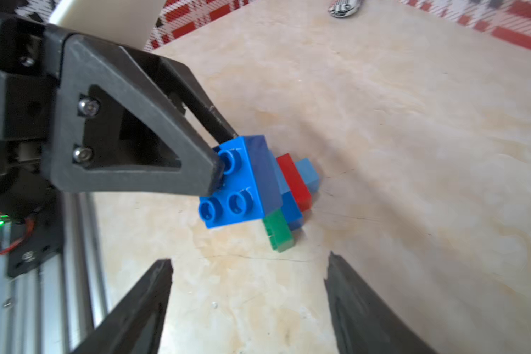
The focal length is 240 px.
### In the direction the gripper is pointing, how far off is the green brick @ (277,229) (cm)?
Around 13.5 cm forward.

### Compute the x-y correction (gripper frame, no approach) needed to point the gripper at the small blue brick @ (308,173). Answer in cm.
Go 7.7 cm to the right and 7.9 cm down.

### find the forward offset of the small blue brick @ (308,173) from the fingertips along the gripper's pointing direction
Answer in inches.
Estimated 7.4 in.

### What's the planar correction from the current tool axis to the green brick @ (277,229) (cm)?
In the tool frame, pointing the fingers straight at the green brick @ (277,229) calls for a shift of 3.4 cm to the right and 11.3 cm down.

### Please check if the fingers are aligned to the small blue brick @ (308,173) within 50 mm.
No

